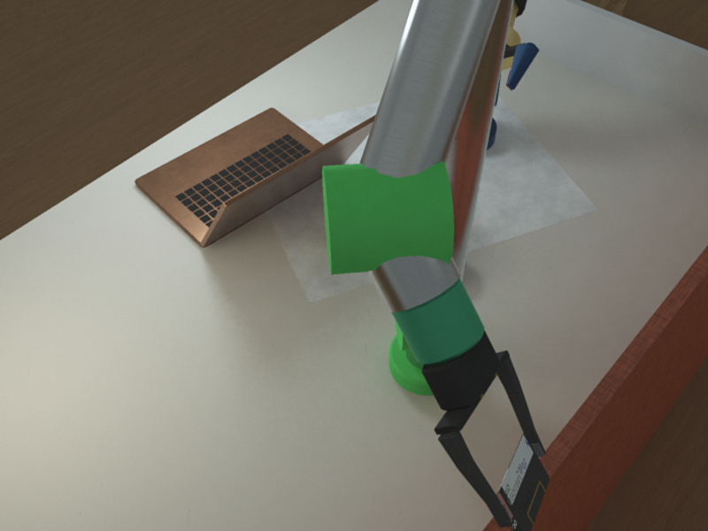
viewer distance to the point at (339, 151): 1.40 m
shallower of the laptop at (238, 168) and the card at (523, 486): The card
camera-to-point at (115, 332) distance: 1.29 m
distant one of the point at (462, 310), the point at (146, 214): The point at (146, 214)
